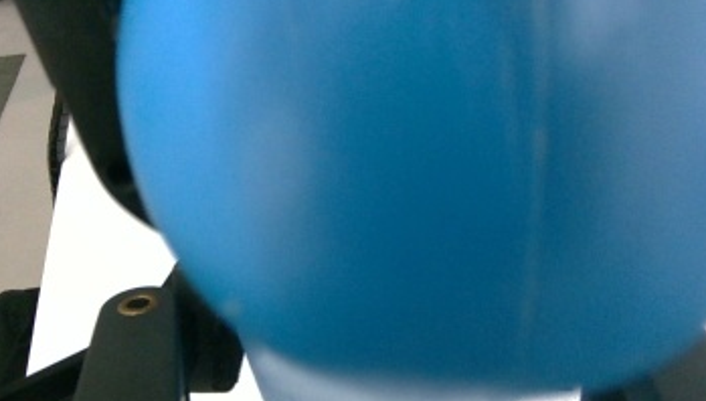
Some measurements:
Estimate depth: the point at (33, 209).
It's about 101 centimetres away.
What's the range from the camera to the point at (35, 152)?
Approximately 111 centimetres.
Find the depth of the point at (423, 165).
The depth is 5 centimetres.
